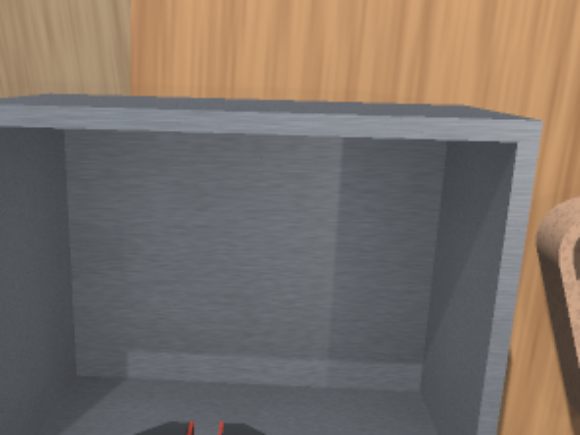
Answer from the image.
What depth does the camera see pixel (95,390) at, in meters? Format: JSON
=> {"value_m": 0.27}
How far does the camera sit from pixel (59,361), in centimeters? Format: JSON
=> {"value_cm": 26}
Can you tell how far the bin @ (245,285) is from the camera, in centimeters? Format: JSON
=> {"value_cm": 27}
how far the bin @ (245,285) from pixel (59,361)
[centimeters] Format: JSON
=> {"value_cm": 8}
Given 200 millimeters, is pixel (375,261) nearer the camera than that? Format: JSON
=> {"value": false}
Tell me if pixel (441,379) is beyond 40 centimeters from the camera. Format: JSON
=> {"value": false}
